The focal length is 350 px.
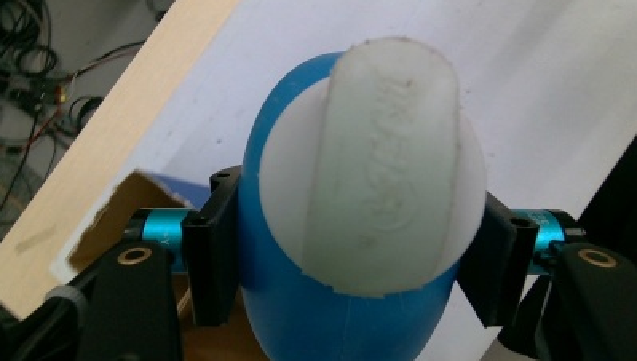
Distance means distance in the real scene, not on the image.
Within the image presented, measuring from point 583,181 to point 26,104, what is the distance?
5.703 ft

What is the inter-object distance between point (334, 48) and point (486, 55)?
0.189 m

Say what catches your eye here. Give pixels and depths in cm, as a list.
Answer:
- box [125,205]: 31.4 cm
- blue bottle [358,328]: 8.2 cm

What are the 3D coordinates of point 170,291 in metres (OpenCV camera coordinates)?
(-0.027, 0.020, 0.061)

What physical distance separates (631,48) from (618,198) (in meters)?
0.238

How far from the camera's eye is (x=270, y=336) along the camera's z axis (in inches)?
3.54

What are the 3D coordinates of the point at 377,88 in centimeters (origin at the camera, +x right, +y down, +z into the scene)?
(1.0, -1.6, 6.0)

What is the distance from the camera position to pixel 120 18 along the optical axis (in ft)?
4.346

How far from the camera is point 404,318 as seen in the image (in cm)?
8.3

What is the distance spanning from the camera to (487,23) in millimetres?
437

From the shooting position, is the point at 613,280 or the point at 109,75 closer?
the point at 613,280

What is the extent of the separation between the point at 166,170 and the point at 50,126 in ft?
3.968

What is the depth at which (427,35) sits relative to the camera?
1.446 ft

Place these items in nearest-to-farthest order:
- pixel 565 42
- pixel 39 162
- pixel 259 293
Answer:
pixel 259 293, pixel 565 42, pixel 39 162

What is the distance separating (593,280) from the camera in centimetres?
6.4

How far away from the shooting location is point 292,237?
0.069 m

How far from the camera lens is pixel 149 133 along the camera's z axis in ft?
1.502

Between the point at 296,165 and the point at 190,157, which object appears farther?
the point at 190,157
